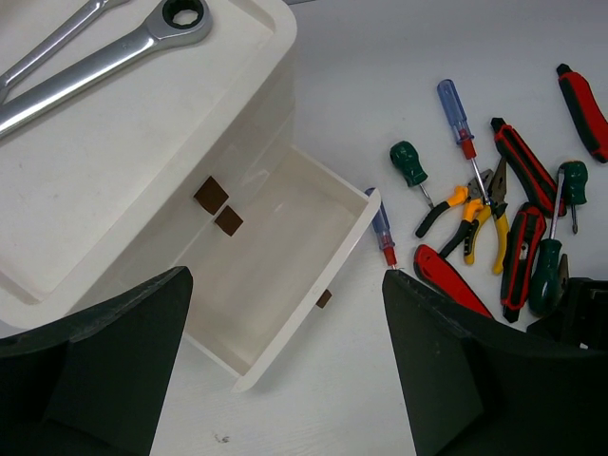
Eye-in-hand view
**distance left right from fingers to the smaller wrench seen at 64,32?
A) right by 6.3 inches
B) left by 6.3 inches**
B

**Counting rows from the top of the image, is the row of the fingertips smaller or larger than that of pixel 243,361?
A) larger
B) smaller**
B

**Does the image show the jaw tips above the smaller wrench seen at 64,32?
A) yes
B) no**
B

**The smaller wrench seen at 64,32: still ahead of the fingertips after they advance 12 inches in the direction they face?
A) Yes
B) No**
B

